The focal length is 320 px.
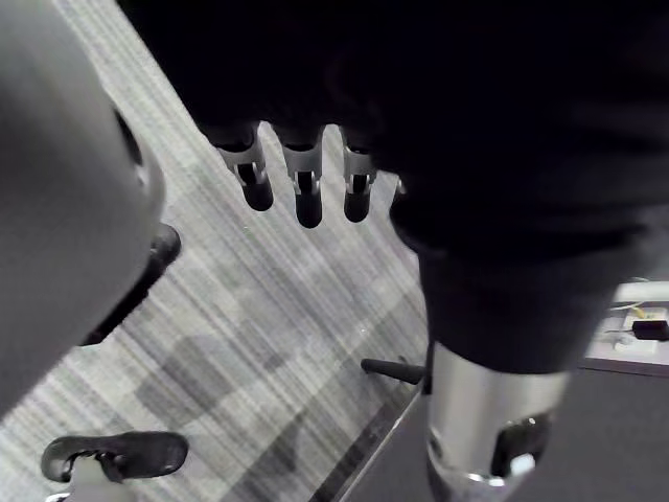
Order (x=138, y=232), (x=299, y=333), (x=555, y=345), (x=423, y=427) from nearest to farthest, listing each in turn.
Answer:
1. (x=555, y=345)
2. (x=138, y=232)
3. (x=423, y=427)
4. (x=299, y=333)

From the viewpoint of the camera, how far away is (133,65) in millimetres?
534

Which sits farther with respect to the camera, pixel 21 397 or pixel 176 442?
pixel 176 442

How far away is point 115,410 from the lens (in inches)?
19.19

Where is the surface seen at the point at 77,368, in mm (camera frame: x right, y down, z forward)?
(-394, 159, 470)

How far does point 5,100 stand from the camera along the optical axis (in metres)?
0.072

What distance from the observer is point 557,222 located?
5.3cm

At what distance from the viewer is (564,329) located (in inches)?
2.50

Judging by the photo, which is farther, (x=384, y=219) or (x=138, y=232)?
(x=384, y=219)

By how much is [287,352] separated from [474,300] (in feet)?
1.981

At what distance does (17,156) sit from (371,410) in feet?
2.412

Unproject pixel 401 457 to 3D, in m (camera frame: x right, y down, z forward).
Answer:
(0.074, 0.246, 0.398)

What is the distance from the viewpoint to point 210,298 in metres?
0.567

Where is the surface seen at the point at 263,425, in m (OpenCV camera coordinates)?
(-0.148, 0.306, 0.593)

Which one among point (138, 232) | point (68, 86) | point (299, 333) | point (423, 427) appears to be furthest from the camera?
point (299, 333)

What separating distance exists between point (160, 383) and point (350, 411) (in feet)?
1.229

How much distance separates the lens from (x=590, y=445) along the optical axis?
0.278 meters

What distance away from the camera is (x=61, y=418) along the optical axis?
1.491 feet

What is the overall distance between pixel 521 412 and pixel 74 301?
134mm

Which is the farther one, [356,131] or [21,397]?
[21,397]

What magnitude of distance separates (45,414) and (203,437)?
8.84 inches

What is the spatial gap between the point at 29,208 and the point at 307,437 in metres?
0.657

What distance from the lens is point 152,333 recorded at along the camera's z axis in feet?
1.706
